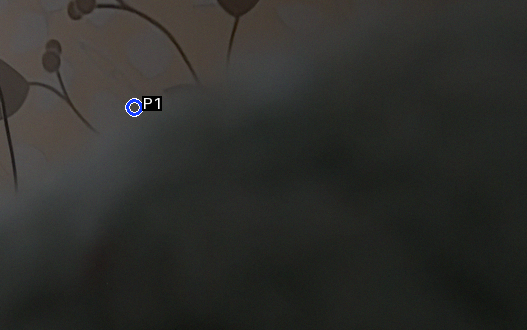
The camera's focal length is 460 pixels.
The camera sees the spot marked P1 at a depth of 73.1 centimetres.
